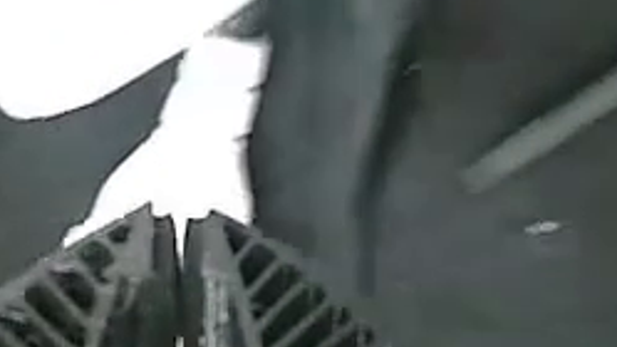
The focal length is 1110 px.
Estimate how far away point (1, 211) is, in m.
0.16
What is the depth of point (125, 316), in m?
0.12
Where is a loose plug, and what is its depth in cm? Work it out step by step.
Location: (192, 149)
Opposite edges: (154, 132), (251, 196)
Apparent span = √((251 - 154)² + (196 - 132)²) = 116 px
Actual span ≈ 1.7 cm
Depth = focal length × actual span / apparent span = 1110 × 1.7 / 116 = 16.3 cm
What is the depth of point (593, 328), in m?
0.17
